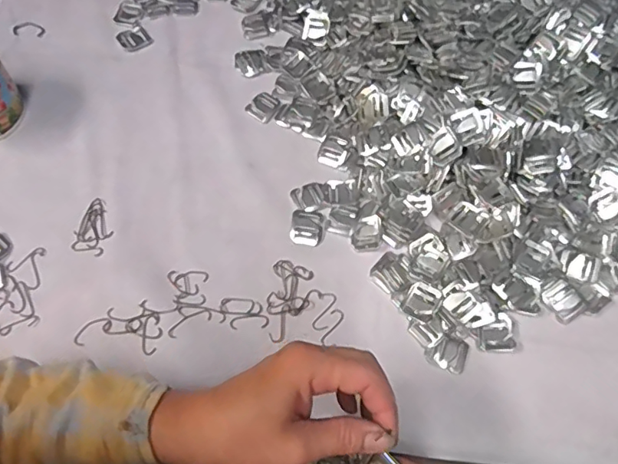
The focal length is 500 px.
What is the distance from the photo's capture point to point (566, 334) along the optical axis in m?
0.45

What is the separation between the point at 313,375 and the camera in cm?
28.0

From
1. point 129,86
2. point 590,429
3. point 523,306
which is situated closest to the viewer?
point 590,429

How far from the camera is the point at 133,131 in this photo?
541mm

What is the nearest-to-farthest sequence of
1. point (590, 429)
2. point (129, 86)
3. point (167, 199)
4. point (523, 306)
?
point (590, 429) → point (523, 306) → point (167, 199) → point (129, 86)

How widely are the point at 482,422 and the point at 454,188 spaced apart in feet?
0.70

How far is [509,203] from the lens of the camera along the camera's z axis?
471 mm

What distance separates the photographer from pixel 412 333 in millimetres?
447

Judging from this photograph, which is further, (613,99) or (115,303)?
(613,99)

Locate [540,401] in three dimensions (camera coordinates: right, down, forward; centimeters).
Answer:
(19.4, 14.2, 42.3)

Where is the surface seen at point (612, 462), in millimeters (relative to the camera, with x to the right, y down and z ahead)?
(241, 183, 402)

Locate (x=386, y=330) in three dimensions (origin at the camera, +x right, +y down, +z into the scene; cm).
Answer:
(6.9, 8.7, 44.9)

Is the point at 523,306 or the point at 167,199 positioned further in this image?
the point at 167,199

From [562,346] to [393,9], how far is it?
387mm

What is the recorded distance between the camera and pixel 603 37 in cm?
53.2

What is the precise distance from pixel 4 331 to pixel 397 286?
35.3 centimetres

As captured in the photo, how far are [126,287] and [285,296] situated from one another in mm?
147

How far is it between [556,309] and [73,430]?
39.9 cm

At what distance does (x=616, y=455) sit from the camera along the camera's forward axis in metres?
0.40

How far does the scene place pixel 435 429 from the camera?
16.42 inches

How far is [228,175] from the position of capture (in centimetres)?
52.1

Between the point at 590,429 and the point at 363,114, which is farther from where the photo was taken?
the point at 363,114

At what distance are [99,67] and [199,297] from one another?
1.015ft
